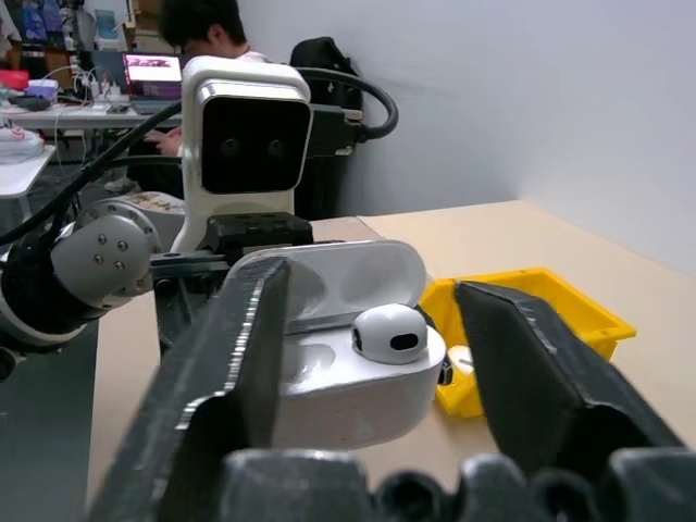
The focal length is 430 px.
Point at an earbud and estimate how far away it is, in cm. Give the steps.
Pixel: (389, 332)
Edges: (352, 334), (426, 334)
Span in the image = 426 - 352 = 74 px
Actual span: about 1.8 cm
Distance = focal length * actual span / span in the image = 430 * 1.8 / 74 = 10.5 cm
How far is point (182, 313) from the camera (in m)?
0.139
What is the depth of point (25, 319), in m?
0.240
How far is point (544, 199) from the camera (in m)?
0.804
